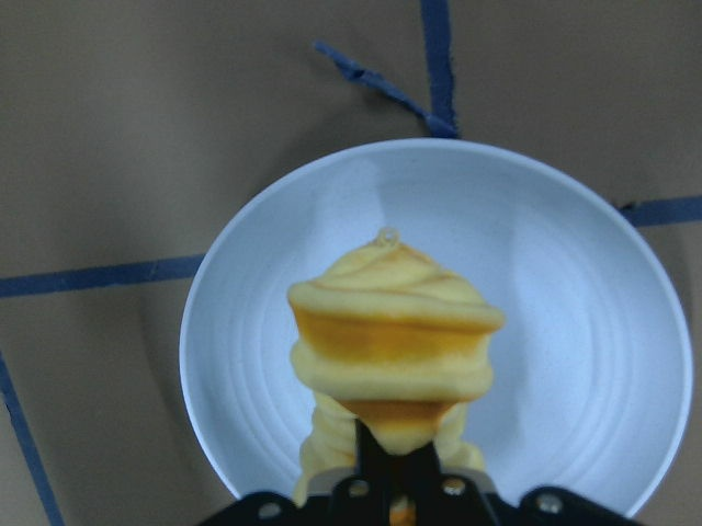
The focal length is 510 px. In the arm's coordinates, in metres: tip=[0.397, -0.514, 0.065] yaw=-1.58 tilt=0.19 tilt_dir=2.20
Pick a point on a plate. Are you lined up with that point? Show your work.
Plate: at (570, 330)
Spot straight below the gripper: (404, 355)
Offset right in the picture: about 0.069 m
Offset up in the picture: about 0.016 m
Picture right, in the arm's axes = (cos(yaw), sin(yaw)) = (cos(-1.58), sin(-1.58)) = (-0.009, -1.000)
Picture up, in the arm's axes = (-sin(yaw), cos(yaw)) = (1.000, -0.009)
Move = offset right * picture right + offset up * picture up = 0.069 * (-0.009, -1.000) + 0.016 * (1.000, -0.009) = (0.015, -0.069) m
New position = tip + move = (0.397, -0.514) + (0.015, -0.069) = (0.412, -0.583) m
Length of the move = sqrt(0.015^2 + (-0.069)^2) = 0.071 m
Lined up (within 0.02 m)? 0.071 >= 0.02, so no
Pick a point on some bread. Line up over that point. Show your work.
Bread: at (389, 351)
Spot straight below the gripper: (404, 355)
Offset right in the picture: about 0.003 m
Offset up in the picture: about 0.044 m
Picture right, in the arm's axes = (cos(yaw), sin(yaw)) = (cos(-1.58), sin(-1.58)) = (-0.009, -1.000)
Picture up, in the arm's axes = (-sin(yaw), cos(yaw)) = (1.000, -0.009)
Move = offset right * picture right + offset up * picture up = 0.003 * (-0.009, -1.000) + 0.044 * (1.000, -0.009) = (0.044, -0.003) m
New position = tip + move = (0.397, -0.514) + (0.044, -0.003) = (0.441, -0.517) m
Length of the move = sqrt(0.044^2 + (-0.003)^2) = 0.044 m
Lined up before the move (within 0.02 m)? 0.044 >= 0.02, so no
